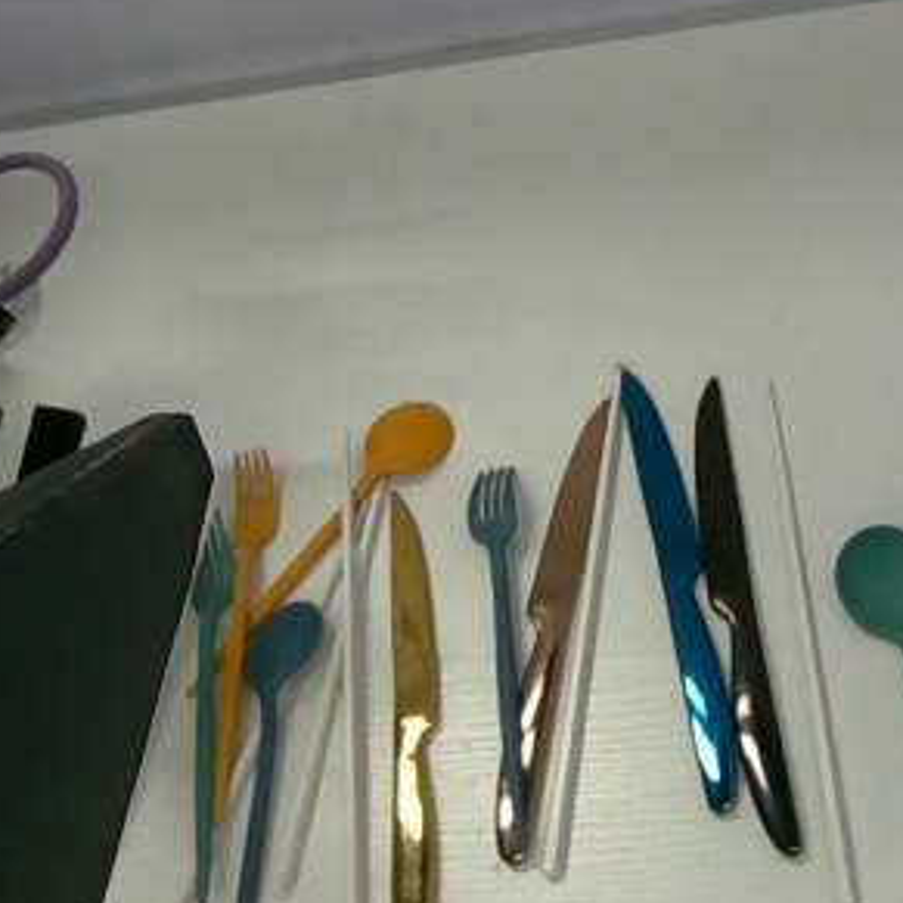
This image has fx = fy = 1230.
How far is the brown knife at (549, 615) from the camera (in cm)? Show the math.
True span ≈ 19.8 cm
Edge pixels: (502, 859), (588, 421)
Span in pixels = sqrt((588 - 502)^2 + (859 - 421)^2) = 446 px
Distance = focal length * true span / span in pixels = 1230 * 19.8 / 446 = 54.6 cm
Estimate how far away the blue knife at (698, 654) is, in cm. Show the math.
True span ≈ 19.7 cm
Edge pixels: (643, 385), (730, 808)
Span in pixels = sqrt((730 - 643)^2 + (808 - 385)^2) = 432 px
Distance = focal length * true span / span in pixels = 1230 * 19.7 / 432 = 56.1 cm
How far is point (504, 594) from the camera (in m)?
0.542
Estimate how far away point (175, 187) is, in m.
0.775
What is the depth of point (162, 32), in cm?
81.5
